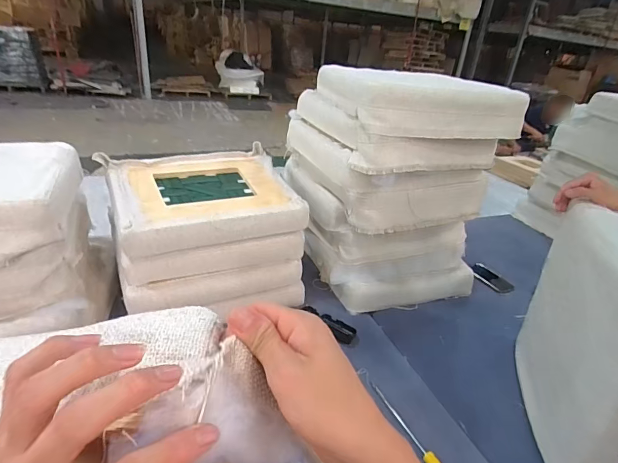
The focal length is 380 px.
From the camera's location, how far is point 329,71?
115.5 cm

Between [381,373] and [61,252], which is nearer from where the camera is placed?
[61,252]

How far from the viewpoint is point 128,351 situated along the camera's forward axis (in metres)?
0.220

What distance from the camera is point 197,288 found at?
3.089ft

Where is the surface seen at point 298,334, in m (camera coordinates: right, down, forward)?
(-0.007, 0.071, 0.264)

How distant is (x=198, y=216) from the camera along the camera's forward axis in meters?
0.878

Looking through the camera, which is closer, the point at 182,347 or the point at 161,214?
the point at 182,347

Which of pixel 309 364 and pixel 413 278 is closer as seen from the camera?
pixel 309 364

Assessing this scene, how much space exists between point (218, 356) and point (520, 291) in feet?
4.254

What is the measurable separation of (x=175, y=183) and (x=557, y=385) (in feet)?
3.380

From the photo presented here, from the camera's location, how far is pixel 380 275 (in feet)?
3.803

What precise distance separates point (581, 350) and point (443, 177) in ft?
1.697

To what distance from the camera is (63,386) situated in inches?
8.00

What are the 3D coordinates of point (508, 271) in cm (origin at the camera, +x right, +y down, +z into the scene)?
(78.8, 15.9, 147.9)

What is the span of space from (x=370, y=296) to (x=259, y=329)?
0.932m

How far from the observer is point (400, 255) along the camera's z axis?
1.149 m

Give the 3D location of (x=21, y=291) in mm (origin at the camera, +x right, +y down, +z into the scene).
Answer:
(-563, 117, 781)

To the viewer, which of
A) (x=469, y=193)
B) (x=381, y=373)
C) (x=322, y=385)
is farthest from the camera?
(x=469, y=193)

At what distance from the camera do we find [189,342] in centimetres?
26.3

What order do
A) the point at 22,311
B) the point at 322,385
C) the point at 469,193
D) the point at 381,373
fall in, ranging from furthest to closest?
the point at 469,193
the point at 381,373
the point at 22,311
the point at 322,385

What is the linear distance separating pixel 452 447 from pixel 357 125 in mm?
723

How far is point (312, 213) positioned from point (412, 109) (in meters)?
0.445

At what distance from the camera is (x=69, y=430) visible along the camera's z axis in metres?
0.189
